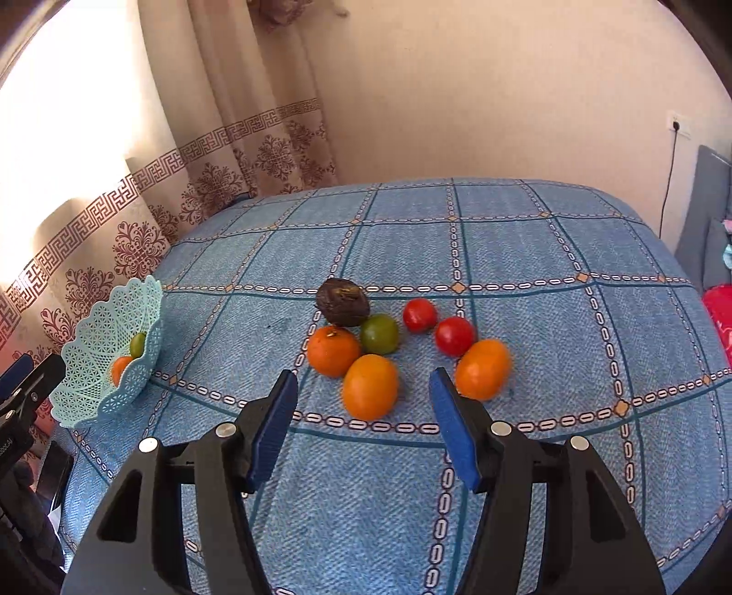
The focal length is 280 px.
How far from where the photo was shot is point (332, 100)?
2.818 feet

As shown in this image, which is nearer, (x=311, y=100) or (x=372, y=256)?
(x=372, y=256)

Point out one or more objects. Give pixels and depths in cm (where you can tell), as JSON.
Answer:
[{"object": "blue checked cloth", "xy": [457, 238], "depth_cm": 29.3}, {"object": "cable", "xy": [676, 124]}, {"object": "green tomato", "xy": [379, 334], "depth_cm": 20.2}, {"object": "grey chair", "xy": [704, 219]}, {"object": "light-blue lattice basket", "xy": [91, 366]}, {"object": "dark avocado", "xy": [342, 302], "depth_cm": 19.6}]

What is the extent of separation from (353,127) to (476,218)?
0.834 meters

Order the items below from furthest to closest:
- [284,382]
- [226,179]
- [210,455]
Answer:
[226,179] > [284,382] > [210,455]

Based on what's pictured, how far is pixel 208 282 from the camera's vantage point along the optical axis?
33.1 centimetres

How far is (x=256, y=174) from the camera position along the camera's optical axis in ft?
2.309

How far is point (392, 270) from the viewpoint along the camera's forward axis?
0.906 feet

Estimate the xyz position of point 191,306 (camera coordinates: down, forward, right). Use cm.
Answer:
(0.6, 30.0, -20.9)

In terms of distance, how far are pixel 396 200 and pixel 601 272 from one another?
29.6 cm

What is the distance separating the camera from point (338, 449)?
0.164 metres

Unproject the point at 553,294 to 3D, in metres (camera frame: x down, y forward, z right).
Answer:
(-0.007, 0.207, 0.167)

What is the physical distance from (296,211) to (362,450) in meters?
0.373

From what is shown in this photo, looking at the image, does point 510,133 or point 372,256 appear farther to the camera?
point 510,133

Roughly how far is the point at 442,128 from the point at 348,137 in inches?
14.07

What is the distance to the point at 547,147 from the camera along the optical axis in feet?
2.438

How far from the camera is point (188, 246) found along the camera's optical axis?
43.4 cm

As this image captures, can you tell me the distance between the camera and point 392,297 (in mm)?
254
